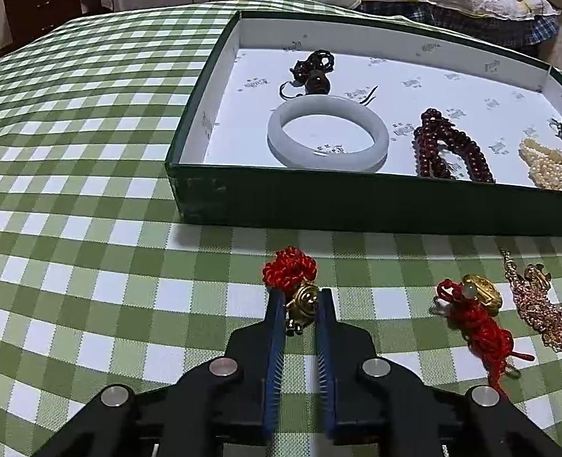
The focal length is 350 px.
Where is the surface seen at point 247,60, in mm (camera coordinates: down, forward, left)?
(-136, 262, 28)

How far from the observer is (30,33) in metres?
1.347

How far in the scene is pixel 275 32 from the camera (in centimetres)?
27.0

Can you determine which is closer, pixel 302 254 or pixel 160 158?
pixel 302 254

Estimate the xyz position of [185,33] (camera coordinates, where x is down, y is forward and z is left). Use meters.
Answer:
(-0.197, 0.310, 0.101)

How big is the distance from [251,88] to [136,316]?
0.568 ft

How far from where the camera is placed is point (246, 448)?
9.8cm

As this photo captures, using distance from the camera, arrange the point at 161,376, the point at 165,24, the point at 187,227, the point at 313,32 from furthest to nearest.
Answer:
1. the point at 165,24
2. the point at 313,32
3. the point at 187,227
4. the point at 161,376

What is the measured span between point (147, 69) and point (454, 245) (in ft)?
0.854

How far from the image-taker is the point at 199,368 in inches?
3.10

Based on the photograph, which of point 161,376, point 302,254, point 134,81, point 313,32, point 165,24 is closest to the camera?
point 161,376

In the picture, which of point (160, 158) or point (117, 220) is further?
point (160, 158)

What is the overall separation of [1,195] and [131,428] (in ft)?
0.588

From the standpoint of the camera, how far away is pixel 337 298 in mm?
134

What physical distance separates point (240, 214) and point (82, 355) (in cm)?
8.8

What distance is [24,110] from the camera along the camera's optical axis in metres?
0.219

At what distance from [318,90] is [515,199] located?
0.465 ft

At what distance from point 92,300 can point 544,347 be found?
0.195 m

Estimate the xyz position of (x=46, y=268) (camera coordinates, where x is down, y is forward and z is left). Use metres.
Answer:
(0.019, 0.135, 0.108)

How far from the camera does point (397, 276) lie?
141 millimetres

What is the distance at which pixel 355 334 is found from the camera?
0.096 m

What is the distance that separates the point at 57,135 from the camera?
7.76 inches

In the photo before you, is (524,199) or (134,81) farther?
(134,81)
